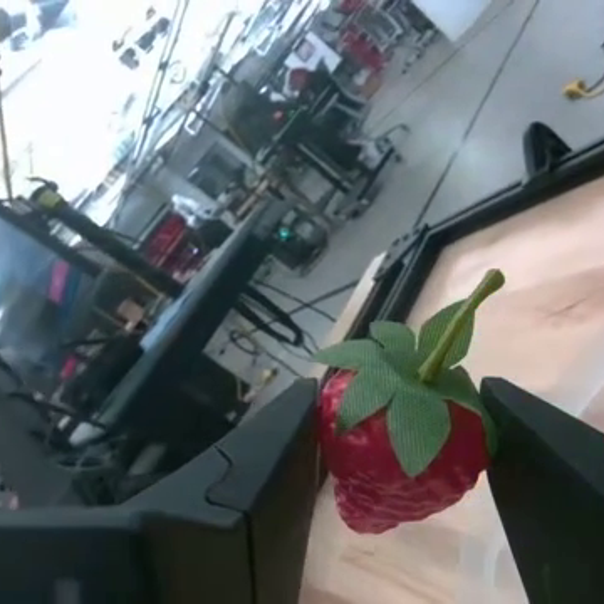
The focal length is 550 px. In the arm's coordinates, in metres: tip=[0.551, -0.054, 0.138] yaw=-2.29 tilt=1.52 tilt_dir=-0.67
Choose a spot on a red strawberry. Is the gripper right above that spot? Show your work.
Red strawberry: at (396, 452)
Where the gripper would land: (403, 398)
Offset right in the picture ≈ 0.000 m
Offset up in the picture ≈ -0.020 m
Picture right, in the arm's axes = (cos(yaw), sin(yaw)) = (cos(-2.29), sin(-2.29)) = (-0.659, -0.752)
Picture up, in the arm's axes = (-sin(yaw), cos(yaw)) = (0.752, -0.659)
Move = offset right × picture right + offset up × picture up = 0.000 × (-0.659, -0.752) + (-0.020) × (0.752, -0.659) = (-0.015, 0.013) m
Target = tip + move = (0.551, -0.054) + (-0.015, 0.013) = (0.536, -0.041) m
Length of the move = √((-0.015)² + 0.013²) = 0.01985 m
Lined up (within 0.02 m)? 0.01985 < 0.02, so yes
